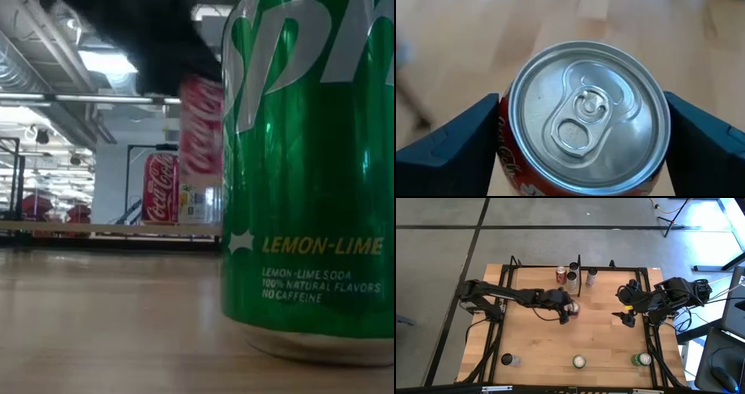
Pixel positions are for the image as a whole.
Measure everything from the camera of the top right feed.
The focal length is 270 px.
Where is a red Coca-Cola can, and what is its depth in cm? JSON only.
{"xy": [584, 124], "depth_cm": 8.5}
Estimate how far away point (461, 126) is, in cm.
7.5
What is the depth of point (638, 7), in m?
0.410
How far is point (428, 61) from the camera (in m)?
0.345
